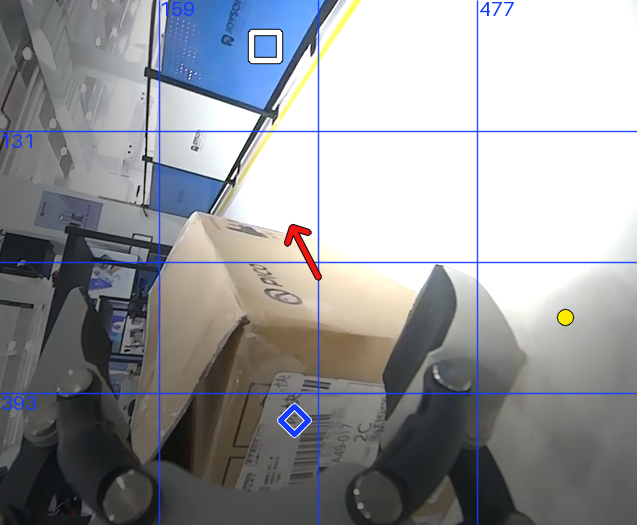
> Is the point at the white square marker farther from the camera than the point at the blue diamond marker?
Yes.
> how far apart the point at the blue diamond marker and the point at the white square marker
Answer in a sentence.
I get 283.3 cm.
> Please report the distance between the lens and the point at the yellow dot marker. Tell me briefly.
Somewhere near 18.2 cm.
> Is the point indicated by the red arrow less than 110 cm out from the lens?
Yes.
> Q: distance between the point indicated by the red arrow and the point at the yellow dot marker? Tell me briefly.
Close to 40.5 cm.
